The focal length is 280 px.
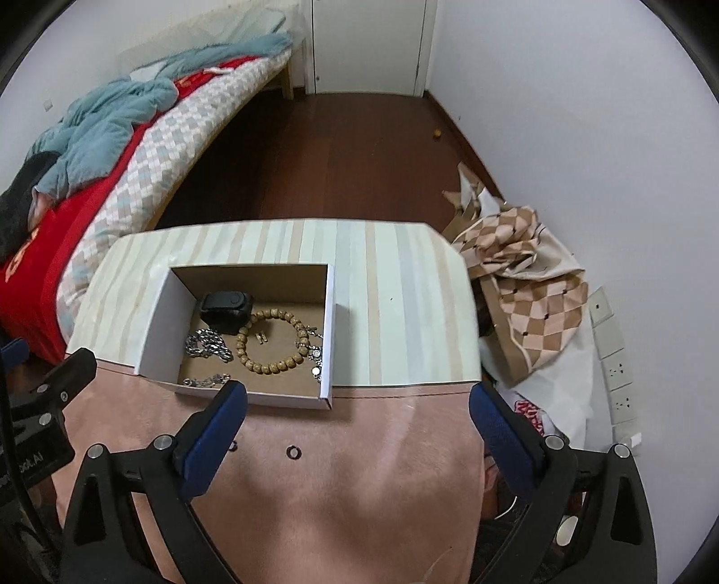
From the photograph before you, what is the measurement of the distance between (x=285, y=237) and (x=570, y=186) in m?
0.783

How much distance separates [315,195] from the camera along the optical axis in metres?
1.025

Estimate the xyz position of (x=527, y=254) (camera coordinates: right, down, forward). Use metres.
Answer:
(0.406, -0.121, 0.566)

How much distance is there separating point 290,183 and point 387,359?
1.019 meters

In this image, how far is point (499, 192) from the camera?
0.999 metres

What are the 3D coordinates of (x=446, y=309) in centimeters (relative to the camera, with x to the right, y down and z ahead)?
(9.8, 0.4, 29.6)

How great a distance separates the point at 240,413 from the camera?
9.6cm

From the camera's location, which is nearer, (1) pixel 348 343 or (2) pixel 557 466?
(2) pixel 557 466

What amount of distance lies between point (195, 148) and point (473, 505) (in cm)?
86.9

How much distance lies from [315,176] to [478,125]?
840 millimetres

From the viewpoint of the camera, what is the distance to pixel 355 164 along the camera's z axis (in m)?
1.141

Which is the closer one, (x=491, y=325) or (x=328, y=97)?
(x=491, y=325)

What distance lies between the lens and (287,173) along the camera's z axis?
109.6cm

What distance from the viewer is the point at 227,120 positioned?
713 millimetres

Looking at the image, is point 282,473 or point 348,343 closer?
point 282,473

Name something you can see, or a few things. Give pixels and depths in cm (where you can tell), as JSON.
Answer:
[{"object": "silver chain", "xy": [208, 346]}, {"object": "open cardboard box", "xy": [163, 310], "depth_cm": 22.7}, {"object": "checkered cloth bag", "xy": [525, 288], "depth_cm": 60.4}, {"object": "small dark ring", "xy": [293, 452]}, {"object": "wooden bead bracelet", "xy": [271, 342]}, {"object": "black band", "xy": [224, 306]}]

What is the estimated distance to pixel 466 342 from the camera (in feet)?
0.918

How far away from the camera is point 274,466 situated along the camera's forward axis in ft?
0.709
